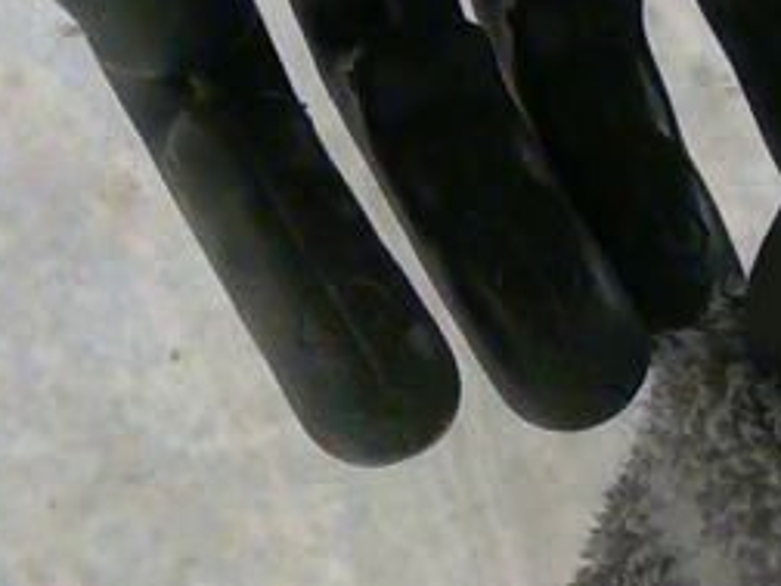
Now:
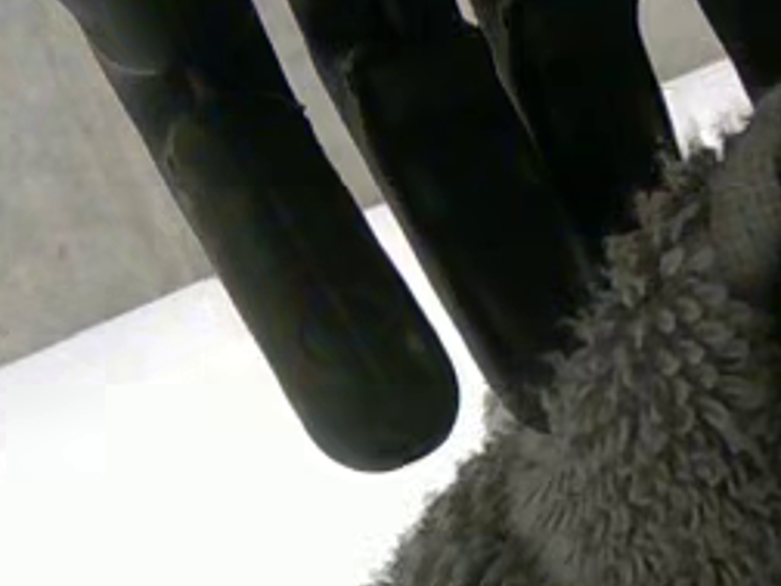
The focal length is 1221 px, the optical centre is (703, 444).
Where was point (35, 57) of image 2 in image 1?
out of view
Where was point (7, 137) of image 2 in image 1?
out of view
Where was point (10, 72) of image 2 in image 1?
out of view
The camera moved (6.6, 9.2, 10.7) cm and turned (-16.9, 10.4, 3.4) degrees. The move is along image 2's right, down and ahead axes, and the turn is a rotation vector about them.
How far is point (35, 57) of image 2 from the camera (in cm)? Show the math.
Match in image 1: out of view, so can't triangulate
Depth by eye ≈ 55.9 cm
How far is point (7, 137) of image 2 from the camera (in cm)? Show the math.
Match in image 1: out of view, so can't triangulate
Depth by eye ≈ 56.1 cm
